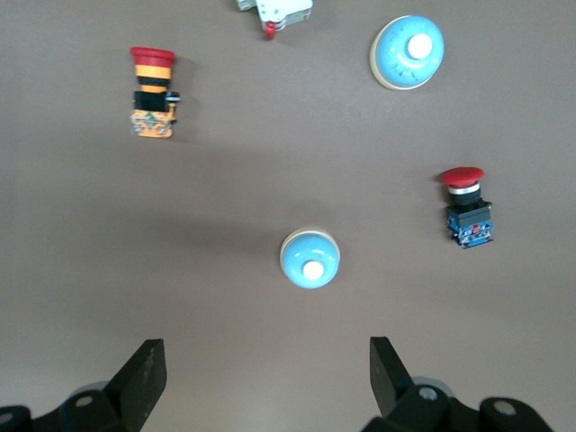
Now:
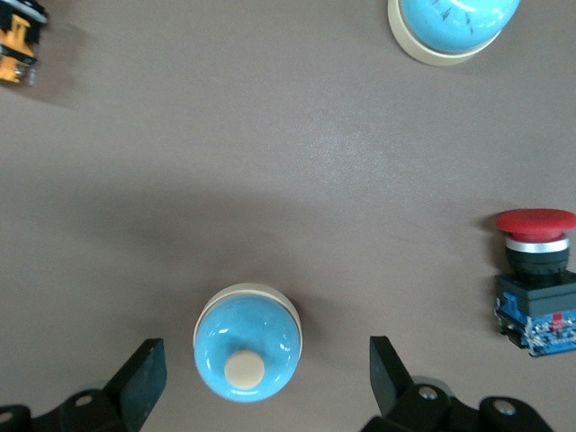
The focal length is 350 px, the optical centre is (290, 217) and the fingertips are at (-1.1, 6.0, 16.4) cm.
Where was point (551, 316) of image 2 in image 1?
[472, 226]
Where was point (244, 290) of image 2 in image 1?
[305, 231]
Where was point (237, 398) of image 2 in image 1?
[309, 286]
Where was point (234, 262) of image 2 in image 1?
[297, 216]
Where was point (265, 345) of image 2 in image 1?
[321, 258]
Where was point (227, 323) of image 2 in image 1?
[299, 250]
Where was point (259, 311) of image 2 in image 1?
[315, 242]
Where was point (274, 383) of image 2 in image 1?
[327, 277]
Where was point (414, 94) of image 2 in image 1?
[388, 108]
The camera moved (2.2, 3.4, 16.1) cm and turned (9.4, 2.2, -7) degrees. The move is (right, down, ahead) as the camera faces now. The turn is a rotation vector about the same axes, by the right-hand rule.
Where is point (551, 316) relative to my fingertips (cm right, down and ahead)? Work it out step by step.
Same point in image 1: (472, 226)
Lens distortion: small
Corrected for the turn = (472, 226) rotated by (-9.4, -2.2, 7) degrees = (453, 305)
Parallax in x = 453 − 551 = -98 px
Pixels from centre = 453 − 290 = 163 px
Depth = (focal length × move right − pixels from centre × move ahead) ÷ parallax = (350 × 2.2 − 163 × 16.1) ÷ (-98) = (770 − 2624.3) ÷ (-98) = -1854.3 ÷ (-98) = 18.9 cm
Right of the camera ≈ 14.3 cm
Down from the camera ≈ 5.4 cm
From the fingertips = (right, down, depth) − fingertips = (14.3, 5.4, 18.9) − (-1.1, 6.0, 16.4) = (15.4, -0.6, 2.5) cm
Between the fingers? no
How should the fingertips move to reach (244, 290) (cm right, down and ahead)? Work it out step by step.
Same point in image 1: (305, 231)
Lens distortion: small
Corrected for the turn = (305, 231) rotated by (-9.4, -2.2, 7) degrees = (286, 290)
Parallax in x = 286 − 244 = 42 px
Pixels from centre = 286 − 290 = -4 px
Depth = (focal length × move right − pixels from centre × move ahead) ÷ parallax = (350 × 2.2 − (-4) × 16.1) ÷ 42 = (770 − (-64.4)) ÷ 42 = 834.4 ÷ 42 = 19.9 cm
Right of the camera = (x − centre x) × depth ÷ focal length = (244 − 290) × 19.9 ÷ 350 = -2.6 cm
Down from the camera = (y − centre y) × depth ÷ focal length = (290 − 217) × 19.9 ÷ 350 = 4.2 cm
From the fingertips = (right, down, depth) − fingertips = (-2.6, 4.2, 19.9) − (-1.1, 6.0, 16.4) = (-1.5, -1.8, 3.5) cm
Between the fingers? no
